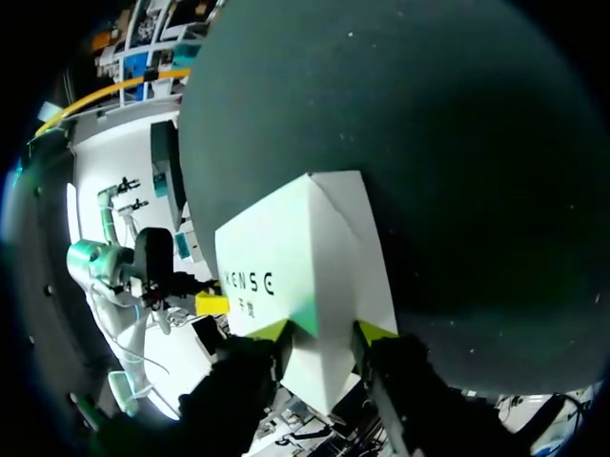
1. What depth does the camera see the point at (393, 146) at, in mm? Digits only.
98
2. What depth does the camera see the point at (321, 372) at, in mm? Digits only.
91
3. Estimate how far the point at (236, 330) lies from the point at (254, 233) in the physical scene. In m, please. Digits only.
0.135
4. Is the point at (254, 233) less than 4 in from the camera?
nope
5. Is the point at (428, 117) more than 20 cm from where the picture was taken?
nope
